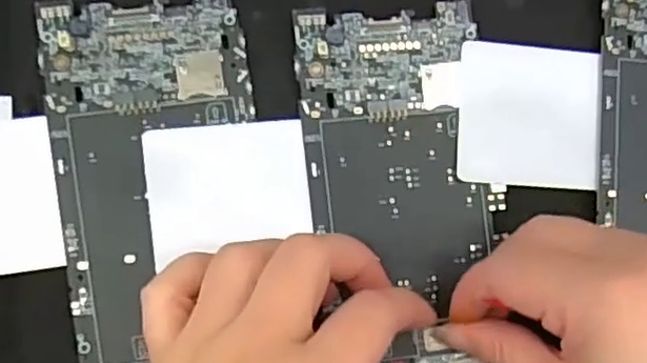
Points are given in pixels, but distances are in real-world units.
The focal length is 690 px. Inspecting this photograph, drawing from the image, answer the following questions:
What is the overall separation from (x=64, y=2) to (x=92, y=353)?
0.126 meters

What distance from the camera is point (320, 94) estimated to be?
265 millimetres

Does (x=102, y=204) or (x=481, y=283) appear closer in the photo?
(x=481, y=283)

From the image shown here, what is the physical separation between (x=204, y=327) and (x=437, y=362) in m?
0.090

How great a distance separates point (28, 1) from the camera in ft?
0.884

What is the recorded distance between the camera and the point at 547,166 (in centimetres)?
26.3

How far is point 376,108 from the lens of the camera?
26.4 cm

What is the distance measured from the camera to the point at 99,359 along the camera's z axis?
0.253m

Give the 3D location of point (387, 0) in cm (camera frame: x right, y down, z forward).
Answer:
(2.5, -6.9, 27.3)

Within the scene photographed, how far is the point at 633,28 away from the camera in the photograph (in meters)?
0.270

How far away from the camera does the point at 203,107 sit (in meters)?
0.266

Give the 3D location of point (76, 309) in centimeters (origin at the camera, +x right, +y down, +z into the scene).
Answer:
(-8.6, 4.6, 25.3)

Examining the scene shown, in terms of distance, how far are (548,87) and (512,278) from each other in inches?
3.71

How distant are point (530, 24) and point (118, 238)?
176 mm

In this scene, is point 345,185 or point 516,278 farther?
point 345,185

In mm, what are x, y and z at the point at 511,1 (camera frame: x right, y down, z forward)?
(75, -71, 274)

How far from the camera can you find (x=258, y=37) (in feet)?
0.887

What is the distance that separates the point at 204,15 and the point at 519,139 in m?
0.127

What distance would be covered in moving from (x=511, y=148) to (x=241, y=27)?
112 millimetres

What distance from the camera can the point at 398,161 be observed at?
0.262 m

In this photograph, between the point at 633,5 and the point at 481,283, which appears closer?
the point at 481,283
